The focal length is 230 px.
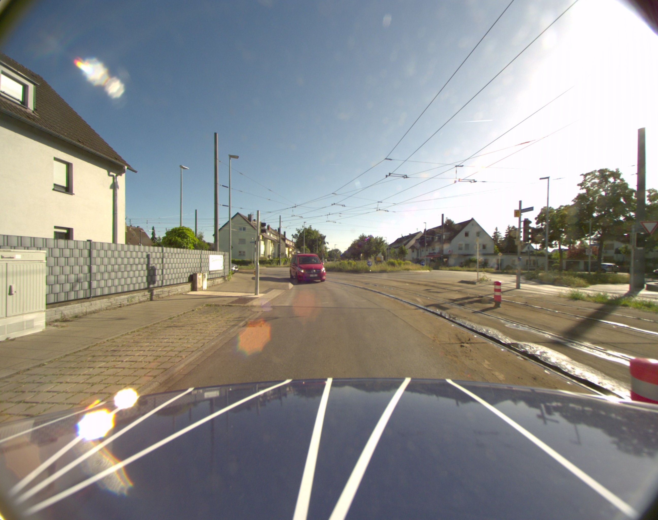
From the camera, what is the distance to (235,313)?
7303mm

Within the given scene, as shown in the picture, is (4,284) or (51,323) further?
(51,323)

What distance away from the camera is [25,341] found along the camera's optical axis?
4.26 meters

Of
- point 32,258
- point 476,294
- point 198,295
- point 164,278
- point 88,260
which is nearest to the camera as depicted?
point 32,258

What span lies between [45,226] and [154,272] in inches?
241

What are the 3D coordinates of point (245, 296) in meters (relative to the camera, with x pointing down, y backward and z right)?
(1.48, -9.96, -3.67)

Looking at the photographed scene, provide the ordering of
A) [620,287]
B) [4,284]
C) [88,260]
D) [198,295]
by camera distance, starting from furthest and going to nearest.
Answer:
[620,287]
[198,295]
[88,260]
[4,284]

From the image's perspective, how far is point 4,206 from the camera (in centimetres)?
836

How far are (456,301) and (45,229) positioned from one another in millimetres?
16964

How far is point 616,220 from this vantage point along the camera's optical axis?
2813cm

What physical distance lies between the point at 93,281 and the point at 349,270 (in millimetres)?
21958

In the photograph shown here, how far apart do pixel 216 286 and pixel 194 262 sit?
235 centimetres

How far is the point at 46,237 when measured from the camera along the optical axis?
961 cm

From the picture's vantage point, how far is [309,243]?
7188 centimetres

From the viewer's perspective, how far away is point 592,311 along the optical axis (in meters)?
7.26

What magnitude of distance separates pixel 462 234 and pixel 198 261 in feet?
174

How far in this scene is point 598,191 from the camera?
3001cm

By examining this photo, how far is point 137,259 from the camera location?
730cm

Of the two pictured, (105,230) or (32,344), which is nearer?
(32,344)

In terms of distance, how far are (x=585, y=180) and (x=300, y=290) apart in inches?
1635

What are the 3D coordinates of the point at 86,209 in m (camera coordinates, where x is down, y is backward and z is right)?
(-2.58, -11.17, -11.79)

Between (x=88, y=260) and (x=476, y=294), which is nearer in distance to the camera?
(x=88, y=260)

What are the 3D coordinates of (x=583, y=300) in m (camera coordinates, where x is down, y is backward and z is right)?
(1.43, -8.69, 9.53)
